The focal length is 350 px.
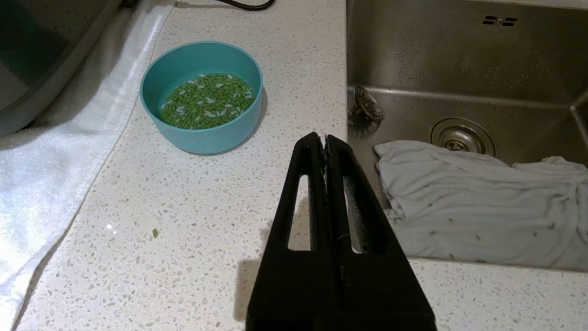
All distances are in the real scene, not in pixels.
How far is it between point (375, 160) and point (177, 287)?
41.0 centimetres

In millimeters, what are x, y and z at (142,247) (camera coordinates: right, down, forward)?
(-132, 72, 301)

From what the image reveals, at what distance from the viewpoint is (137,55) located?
16.14 inches

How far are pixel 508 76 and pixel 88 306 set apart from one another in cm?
69.3

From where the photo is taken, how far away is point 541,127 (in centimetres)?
64.1

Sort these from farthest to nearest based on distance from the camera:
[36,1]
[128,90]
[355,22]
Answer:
[355,22] → [128,90] → [36,1]

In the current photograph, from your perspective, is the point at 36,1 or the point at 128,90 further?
the point at 128,90

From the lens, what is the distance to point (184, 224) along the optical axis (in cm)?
31.3

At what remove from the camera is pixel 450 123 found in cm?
63.8

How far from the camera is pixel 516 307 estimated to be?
29.0 cm

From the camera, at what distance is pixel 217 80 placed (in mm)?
369

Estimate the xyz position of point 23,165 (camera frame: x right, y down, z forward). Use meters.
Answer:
(-0.260, 0.000, 0.327)

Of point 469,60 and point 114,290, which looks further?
point 469,60

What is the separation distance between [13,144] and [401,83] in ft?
1.900

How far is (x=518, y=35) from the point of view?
54.1 cm

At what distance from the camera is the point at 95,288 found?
284 mm

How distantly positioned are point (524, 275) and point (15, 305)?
423 millimetres
